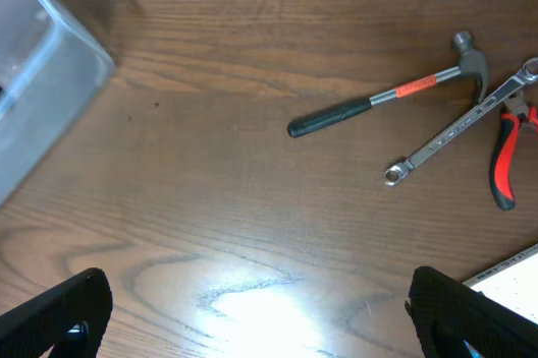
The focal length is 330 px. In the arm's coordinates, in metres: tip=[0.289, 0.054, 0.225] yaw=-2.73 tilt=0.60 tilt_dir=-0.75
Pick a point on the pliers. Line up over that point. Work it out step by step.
Pliers: pixel (523, 115)
Going straight down, the gripper lands at: (318, 236)
Error right in the image: about 0.173 m
Error up in the image: about 0.106 m
Image right, in the arm's axes = (cos(yaw), sin(yaw)) = (cos(-2.73), sin(-2.73)) = (-0.916, -0.400)
Image up, in the arm's axes = (-sin(yaw), cos(yaw)) = (0.400, -0.916)
Move = error right * image right + error up * image up = 0.173 * (-0.916, -0.400) + 0.106 * (0.400, -0.916) = (-0.116, -0.166) m
Goal = tip + move = (0.289, 0.054) + (-0.116, -0.166) = (0.173, -0.112) m
Length of the move = sqrt((-0.116)^2 + (-0.166)^2) = 0.203 m
Lined up before the move (within 0.02 m)? 0.203 >= 0.02, so no
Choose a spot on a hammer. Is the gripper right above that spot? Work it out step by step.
Hammer: pixel (473, 66)
Going straight down, the gripper lands at: (318, 236)
Error right in the image: about 0.138 m
Error up in the image: about 0.151 m
Image right, in the arm's axes = (cos(yaw), sin(yaw)) = (cos(-2.73), sin(-2.73)) = (-0.916, -0.400)
Image up, in the arm's axes = (-sin(yaw), cos(yaw)) = (0.400, -0.916)
Move = error right * image right + error up * image up = 0.138 * (-0.916, -0.400) + 0.151 * (0.400, -0.916) = (-0.066, -0.194) m
Goal = tip + move = (0.289, 0.054) + (-0.066, -0.194) = (0.223, -0.140) m
Length of the move = sqrt((-0.066)^2 + (-0.194)^2) = 0.205 m
Lined up (within 0.02 m)? 0.205 >= 0.02, so no
